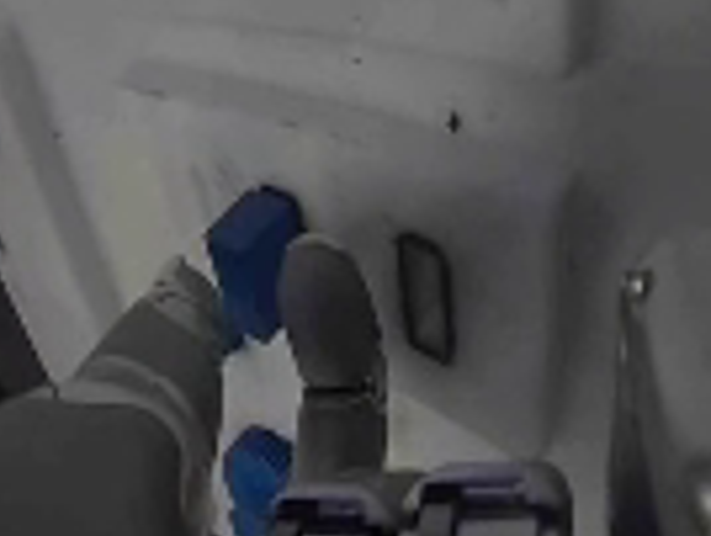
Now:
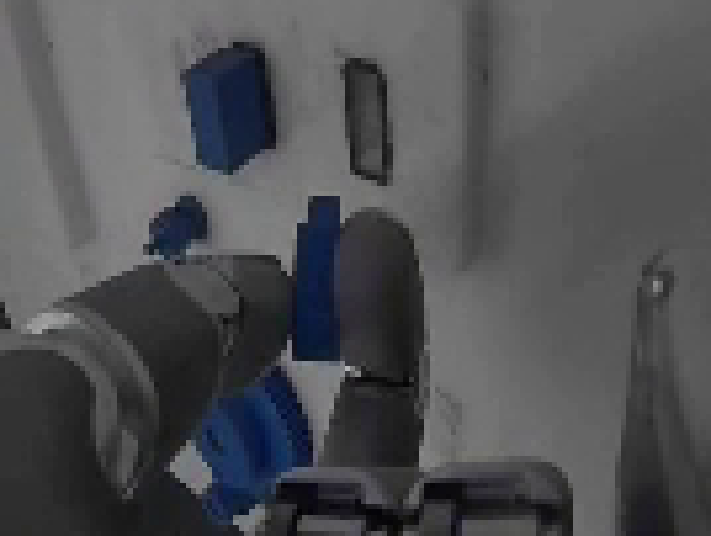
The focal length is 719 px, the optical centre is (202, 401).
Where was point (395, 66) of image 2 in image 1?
[462, 249]
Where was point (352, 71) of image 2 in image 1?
[408, 245]
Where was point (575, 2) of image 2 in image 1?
[689, 201]
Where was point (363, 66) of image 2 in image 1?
[421, 242]
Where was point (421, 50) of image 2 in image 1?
[497, 238]
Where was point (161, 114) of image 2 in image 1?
[187, 238]
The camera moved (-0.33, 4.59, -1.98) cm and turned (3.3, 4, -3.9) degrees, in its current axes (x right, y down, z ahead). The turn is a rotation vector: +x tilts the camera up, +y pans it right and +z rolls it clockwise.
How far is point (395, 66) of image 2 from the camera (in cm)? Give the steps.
Same point in image 1: (462, 249)
Lens distortion: too large to triangulate
Depth by eye ≈ 14.3 cm
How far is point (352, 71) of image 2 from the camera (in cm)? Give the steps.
Same point in image 1: (408, 245)
Lens distortion: too large to triangulate
Depth by eye ≈ 15.0 cm
